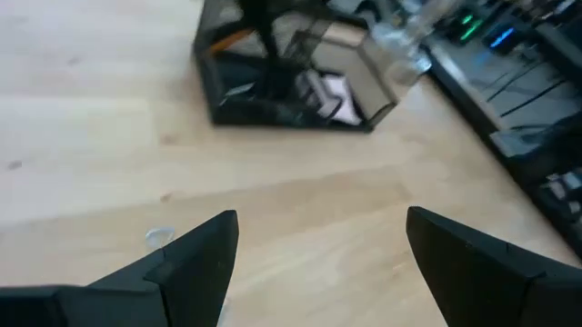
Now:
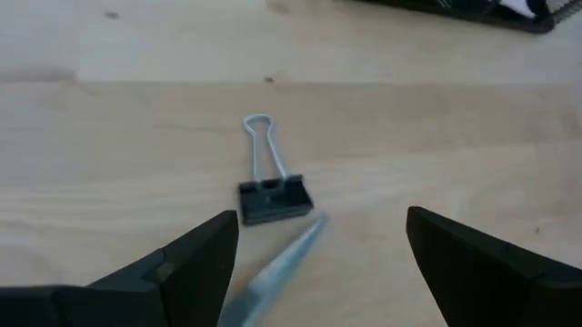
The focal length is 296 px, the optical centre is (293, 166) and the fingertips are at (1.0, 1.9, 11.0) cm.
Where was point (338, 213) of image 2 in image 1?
[239, 296]
